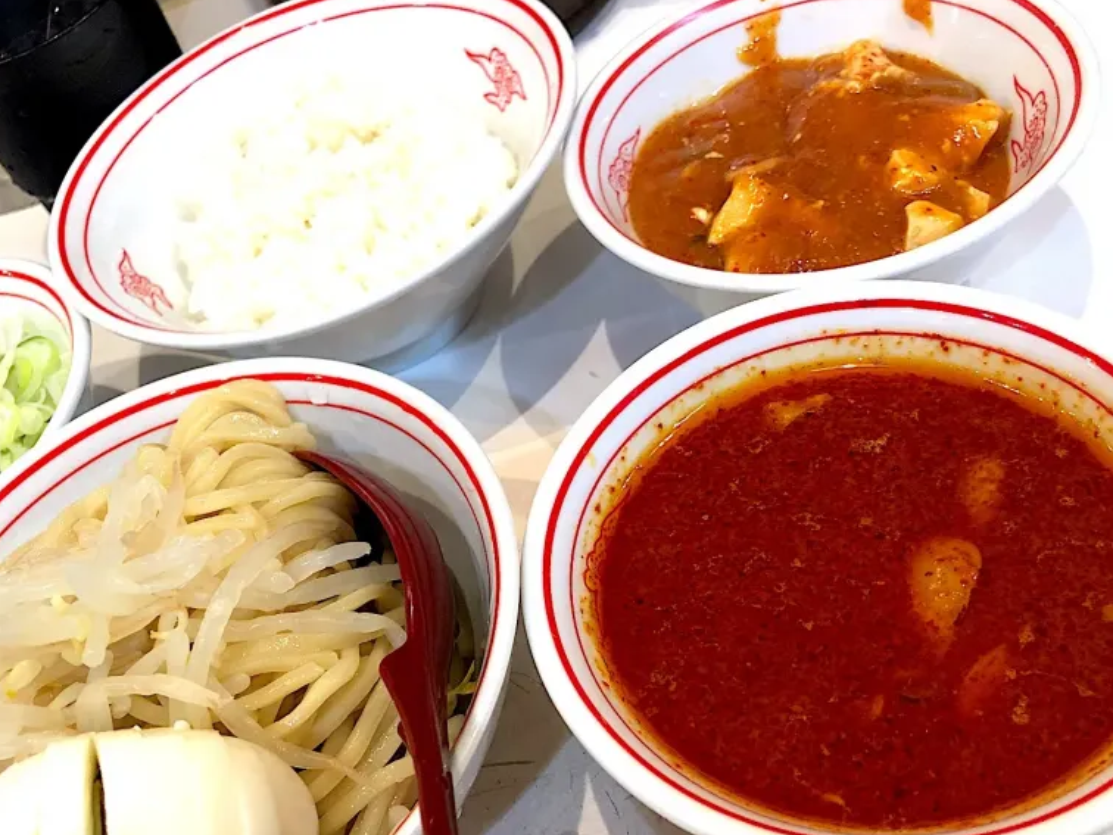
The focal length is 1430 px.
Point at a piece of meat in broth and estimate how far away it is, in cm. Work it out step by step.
Pixel: (942, 583)
Edges: (934, 644), (950, 538)
Apparent size = sqrt((950 - 934)**2 + (644 - 538)**2) = 107 px
True size ~ 2.1 cm
Distance from the camera = focal length * true size / apparent size = 1430 * 2.1 / 107 = 28.1 cm
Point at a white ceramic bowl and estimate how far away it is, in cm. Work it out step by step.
Pixel: (817, 25)
Edges: (566, 149), (1091, 52)
Apparent size = sqrt((1091 - 566)**2 + (149 - 52)**2) = 534 px
True size ~ 13.9 cm
Distance from the camera = focal length * true size / apparent size = 1430 * 13.9 / 534 = 37.2 cm
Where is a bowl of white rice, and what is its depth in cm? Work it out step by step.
Pixel: (323, 174)
Edges: (66, 293), (570, 59)
Apparent size = sqrt((570 - 66)**2 + (293 - 59)**2) = 556 px
True size ~ 15.8 cm
Distance from the camera = focal length * true size / apparent size = 1430 * 15.8 / 556 = 40.6 cm
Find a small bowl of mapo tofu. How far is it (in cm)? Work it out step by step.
Pixel: (831, 128)
Edges: (570, 190), (1091, 71)
Apparent size = sqrt((1091 - 570)**2 + (190 - 71)**2) = 534 px
True size ~ 13.8 cm
Distance from the camera = focal length * true size / apparent size = 1430 * 13.8 / 534 = 37.0 cm
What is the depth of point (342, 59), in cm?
43.9
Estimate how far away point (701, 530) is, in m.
0.302
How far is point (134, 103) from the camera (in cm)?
42.3
